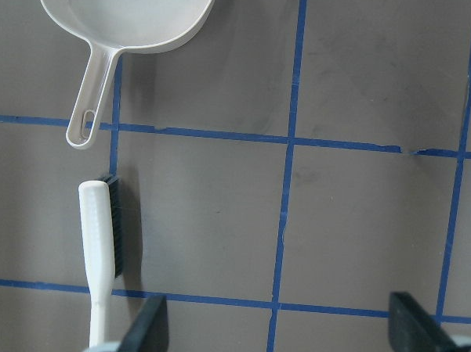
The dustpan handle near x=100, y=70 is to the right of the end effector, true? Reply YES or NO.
NO
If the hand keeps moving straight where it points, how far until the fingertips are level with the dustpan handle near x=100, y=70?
approximately 29.5 centimetres
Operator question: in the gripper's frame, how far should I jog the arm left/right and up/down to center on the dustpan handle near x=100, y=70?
left 19.3 centimetres, up 15.3 centimetres
